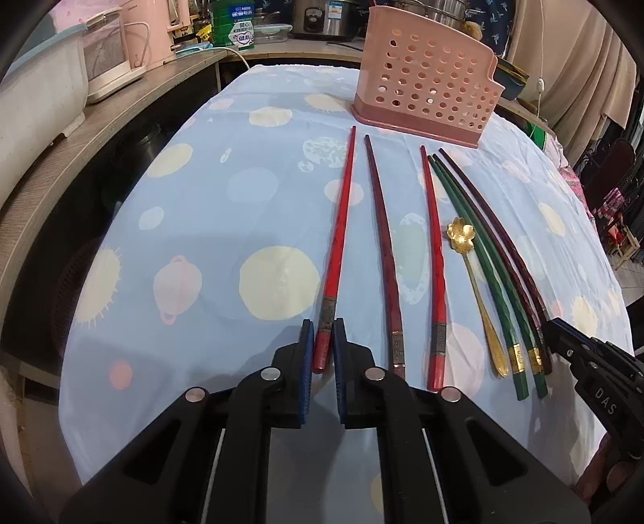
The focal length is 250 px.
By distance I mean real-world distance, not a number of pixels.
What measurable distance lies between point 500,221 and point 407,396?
0.206 meters

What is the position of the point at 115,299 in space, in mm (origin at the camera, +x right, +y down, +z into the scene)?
(-138, 25, 120)

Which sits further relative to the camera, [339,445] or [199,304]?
[199,304]

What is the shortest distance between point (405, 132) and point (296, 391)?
287 mm

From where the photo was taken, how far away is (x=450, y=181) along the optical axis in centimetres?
20.8

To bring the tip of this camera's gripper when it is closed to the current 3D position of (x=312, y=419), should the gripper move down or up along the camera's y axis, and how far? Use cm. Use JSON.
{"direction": "down", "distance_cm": 4.2}

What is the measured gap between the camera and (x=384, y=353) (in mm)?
123

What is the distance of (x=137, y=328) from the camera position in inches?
4.48

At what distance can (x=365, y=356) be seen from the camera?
0.088 m

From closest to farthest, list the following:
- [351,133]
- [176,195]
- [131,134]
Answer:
[176,195] → [351,133] → [131,134]

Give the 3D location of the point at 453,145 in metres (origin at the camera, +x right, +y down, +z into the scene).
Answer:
(0.165, -0.146, 0.256)

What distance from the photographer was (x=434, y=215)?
0.179m

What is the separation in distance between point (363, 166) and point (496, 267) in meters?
0.140

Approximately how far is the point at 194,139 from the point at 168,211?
4.14 inches

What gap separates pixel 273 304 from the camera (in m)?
0.132

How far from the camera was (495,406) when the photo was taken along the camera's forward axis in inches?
4.16

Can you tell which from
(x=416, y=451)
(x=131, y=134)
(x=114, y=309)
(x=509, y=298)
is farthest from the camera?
(x=131, y=134)

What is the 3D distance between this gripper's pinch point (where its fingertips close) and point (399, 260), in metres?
0.066

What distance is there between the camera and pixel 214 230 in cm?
15.5

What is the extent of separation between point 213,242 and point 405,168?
17.6 centimetres

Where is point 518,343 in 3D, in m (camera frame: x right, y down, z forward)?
(0.134, 0.056, 0.123)

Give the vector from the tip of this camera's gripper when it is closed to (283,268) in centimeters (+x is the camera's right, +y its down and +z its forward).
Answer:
(-2.3, -3.1, 1.4)

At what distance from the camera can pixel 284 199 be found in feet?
0.570

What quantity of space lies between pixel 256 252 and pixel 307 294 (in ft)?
0.136

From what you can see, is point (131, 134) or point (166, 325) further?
point (131, 134)

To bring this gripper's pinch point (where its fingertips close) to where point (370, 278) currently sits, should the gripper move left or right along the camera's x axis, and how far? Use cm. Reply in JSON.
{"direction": "right", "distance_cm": 2.9}

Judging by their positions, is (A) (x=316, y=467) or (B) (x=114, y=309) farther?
(B) (x=114, y=309)
